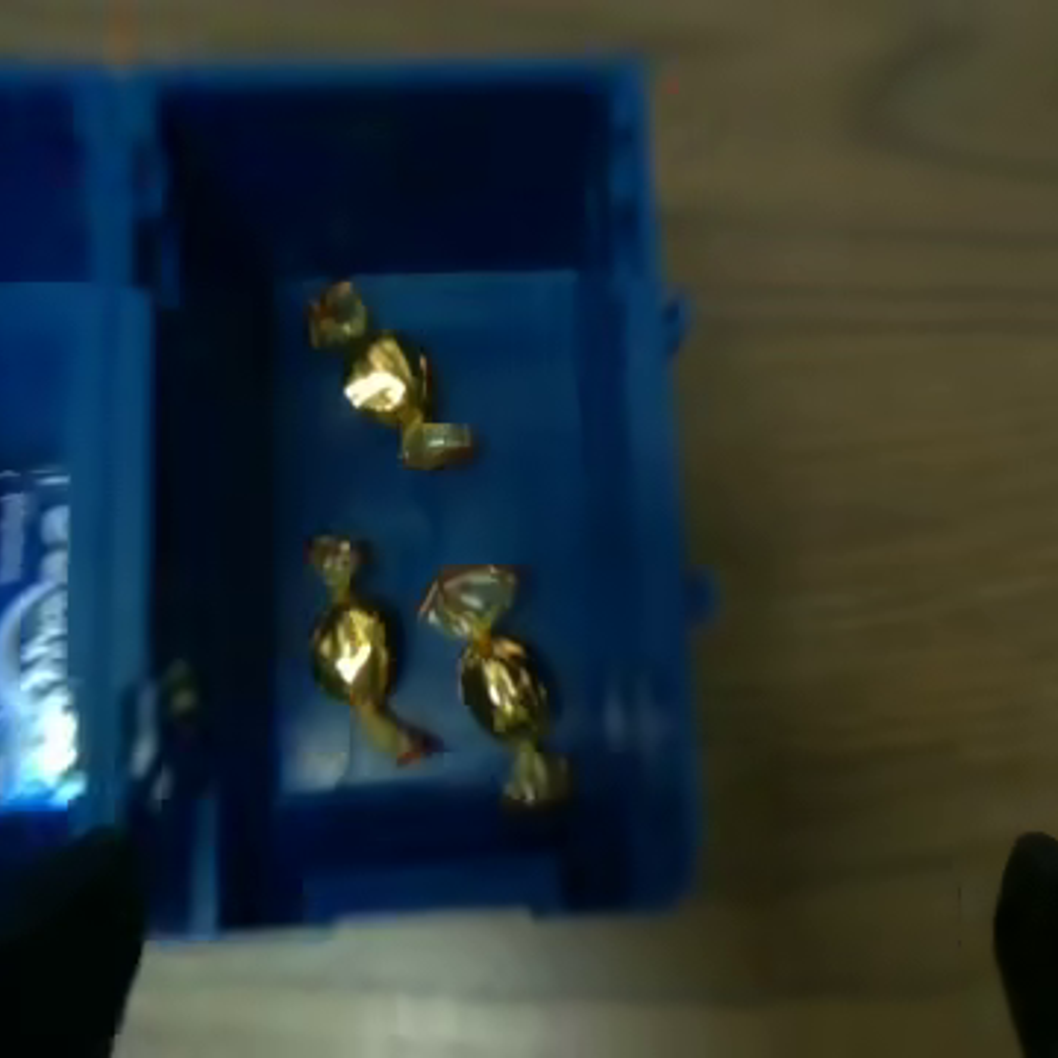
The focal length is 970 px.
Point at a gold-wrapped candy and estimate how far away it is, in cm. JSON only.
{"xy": [386, 362], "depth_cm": 23.9}
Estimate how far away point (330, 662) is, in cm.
23.0
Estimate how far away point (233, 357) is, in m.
0.214
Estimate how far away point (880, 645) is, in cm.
25.7
